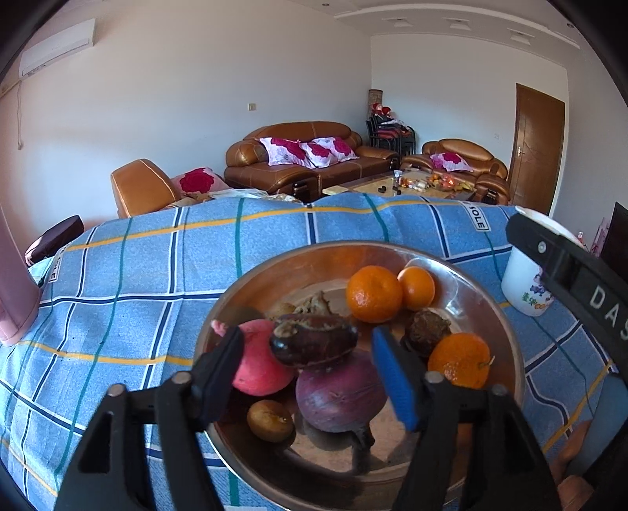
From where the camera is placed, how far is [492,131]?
93.56 inches

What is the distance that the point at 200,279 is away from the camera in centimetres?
23.4

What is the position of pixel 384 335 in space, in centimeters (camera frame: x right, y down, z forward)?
(3.3, 2.9, 9.7)

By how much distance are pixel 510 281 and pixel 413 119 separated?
167.37 inches

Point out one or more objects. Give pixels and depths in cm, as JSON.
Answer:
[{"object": "steel bowl", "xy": [506, 326], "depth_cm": 13.4}]

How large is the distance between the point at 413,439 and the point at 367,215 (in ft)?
0.74

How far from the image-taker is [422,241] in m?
0.25

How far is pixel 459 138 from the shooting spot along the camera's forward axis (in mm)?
2751

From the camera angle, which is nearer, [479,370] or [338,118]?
[479,370]

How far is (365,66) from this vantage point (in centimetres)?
305.2

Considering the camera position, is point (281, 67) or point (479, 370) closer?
point (479, 370)

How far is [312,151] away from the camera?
229.1 centimetres

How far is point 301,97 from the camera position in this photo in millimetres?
2590

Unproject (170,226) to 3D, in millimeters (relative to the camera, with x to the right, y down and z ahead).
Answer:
(-162, -50, 248)

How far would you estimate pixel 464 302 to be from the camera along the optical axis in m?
0.18

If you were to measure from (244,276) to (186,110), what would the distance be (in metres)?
2.50

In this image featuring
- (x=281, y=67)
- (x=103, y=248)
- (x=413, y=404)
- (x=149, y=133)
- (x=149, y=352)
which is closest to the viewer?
(x=413, y=404)

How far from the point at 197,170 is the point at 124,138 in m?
0.89
